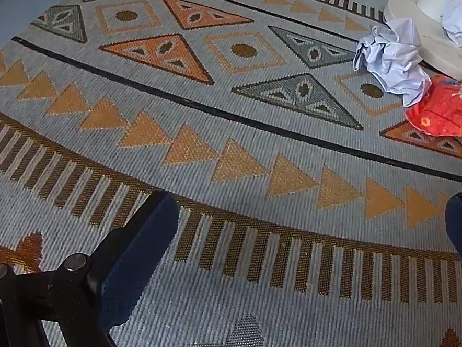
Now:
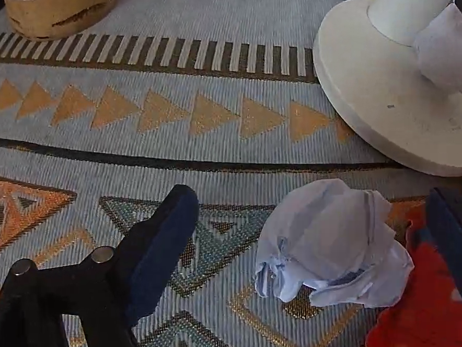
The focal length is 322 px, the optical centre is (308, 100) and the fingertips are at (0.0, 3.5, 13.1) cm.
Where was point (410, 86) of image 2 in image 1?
[437, 36]
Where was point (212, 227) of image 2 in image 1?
[328, 50]
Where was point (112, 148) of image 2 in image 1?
[276, 12]
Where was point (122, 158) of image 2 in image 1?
[281, 16]
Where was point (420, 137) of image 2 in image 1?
[442, 55]
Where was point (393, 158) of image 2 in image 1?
[425, 59]
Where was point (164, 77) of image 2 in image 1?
out of view
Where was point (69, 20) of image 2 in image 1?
out of view
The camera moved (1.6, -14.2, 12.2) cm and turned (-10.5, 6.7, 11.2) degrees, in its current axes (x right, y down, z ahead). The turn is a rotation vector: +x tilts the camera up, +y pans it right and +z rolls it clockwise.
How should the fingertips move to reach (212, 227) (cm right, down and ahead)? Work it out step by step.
In image 1: (328, 50)
Lens distortion: significant, but it mostly cancels in the depth
With the camera's turn undone = (328, 50) rotated by (10.5, -6.7, -11.2) degrees = (274, -12)
Disparity in y = -12 − 227 = -239 px
Pixels from centre = -12 − 100 = -112 px
Depth = (focal length × move down − pixels from centre × move ahead) ÷ disparity = (322 × (-14.2) − (-112) × 12.2) ÷ (-239) = (-4572.4 − (-1366.4)) ÷ (-239) = -3206 ÷ (-239) = 13.4 cm
Right of the camera ≈ -4.4 cm
Down from the camera ≈ 5.8 cm
Offset = (right, down, depth) − fingertips = (-4.4, 5.8, 13.4) − (0.0, 3.5, 13.1) = (-4.4, 2.3, 0.3) cm
Between the fingers? no
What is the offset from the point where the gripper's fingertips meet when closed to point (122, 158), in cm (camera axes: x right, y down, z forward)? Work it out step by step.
In image 1: (281, 16)
Lens distortion: significant, but it mostly cancels in the depth
With the camera's turn undone = (281, 16) rotated by (10.5, -6.7, -11.2) degrees = (216, -42)
Disparity in y = -42 − 158 = -200 px
Pixels from centre = -42 − 100 = -142 px
Depth = (focal length × move down − pixels from centre × move ahead) ÷ disparity = (322 × (-14.2) − (-142) × 12.2) ÷ (-200) = (-4572.4 − (-1732.4)) ÷ (-200) = -2840 ÷ (-200) = 14.2 cm
Right of the camera ≈ -9.5 cm
Down from the camera ≈ 2.9 cm
Offset = (right, down, depth) − fingertips = (-9.5, 2.9, 14.2) − (0.0, 3.5, 13.1) = (-9.5, -0.6, 1.1) cm
Between the fingers? no
